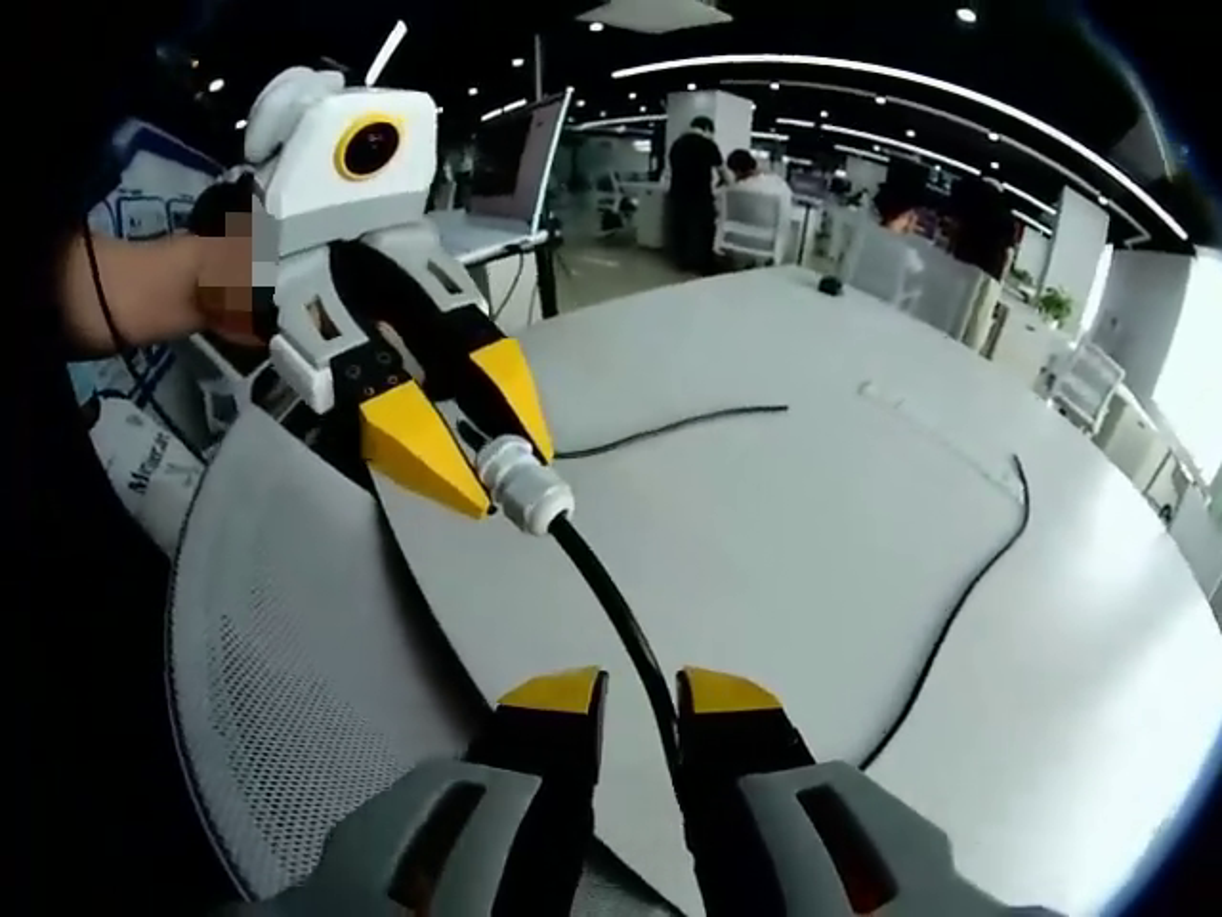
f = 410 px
camera range to the gland at [524, 480] ... 4.3in
the gland at [524, 480] width ... 0.7in
